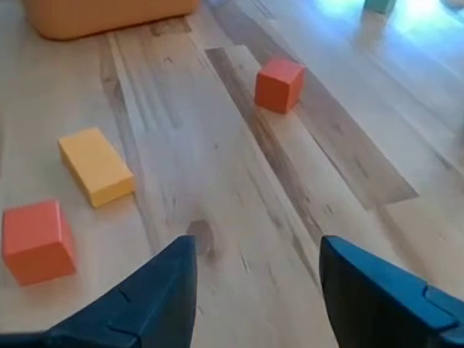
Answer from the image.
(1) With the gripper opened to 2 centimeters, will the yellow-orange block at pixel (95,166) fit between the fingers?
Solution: no
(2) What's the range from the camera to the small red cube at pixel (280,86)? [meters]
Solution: about 0.316 meters
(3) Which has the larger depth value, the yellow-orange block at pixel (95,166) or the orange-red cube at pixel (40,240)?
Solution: the yellow-orange block
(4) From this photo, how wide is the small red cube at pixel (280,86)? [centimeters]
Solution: about 3.9 centimeters
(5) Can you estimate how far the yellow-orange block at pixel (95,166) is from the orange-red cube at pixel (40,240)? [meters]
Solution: about 0.072 meters
